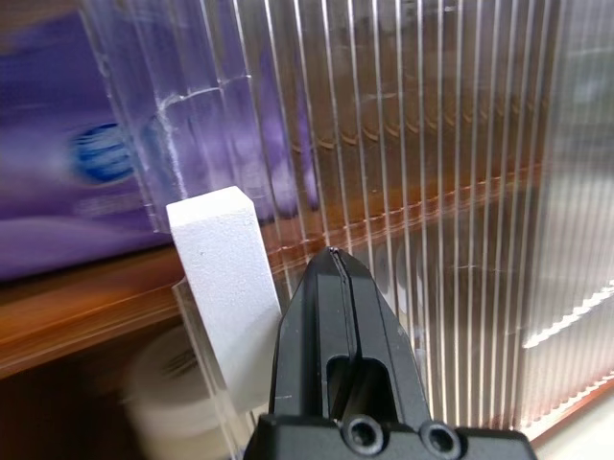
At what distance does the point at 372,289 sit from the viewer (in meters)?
0.084

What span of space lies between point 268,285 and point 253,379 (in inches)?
1.16

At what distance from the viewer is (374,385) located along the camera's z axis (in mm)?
70

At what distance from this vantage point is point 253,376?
97 millimetres

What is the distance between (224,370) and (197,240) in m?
0.037

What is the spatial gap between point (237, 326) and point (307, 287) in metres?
0.020

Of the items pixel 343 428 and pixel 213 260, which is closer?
pixel 343 428

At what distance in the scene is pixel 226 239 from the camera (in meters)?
0.083

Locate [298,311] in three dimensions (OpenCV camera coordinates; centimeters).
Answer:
(-0.2, 1.7, 7.8)

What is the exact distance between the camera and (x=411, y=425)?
0.205ft

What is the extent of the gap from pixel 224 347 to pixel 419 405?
48mm

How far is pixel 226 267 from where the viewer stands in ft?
0.275

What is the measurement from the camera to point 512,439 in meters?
0.055

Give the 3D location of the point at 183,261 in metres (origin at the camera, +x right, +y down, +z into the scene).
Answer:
(-0.027, 0.007, 0.083)

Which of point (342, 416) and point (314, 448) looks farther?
point (342, 416)

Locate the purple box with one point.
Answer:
[87, 172]

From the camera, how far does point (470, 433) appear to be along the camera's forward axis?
56 mm
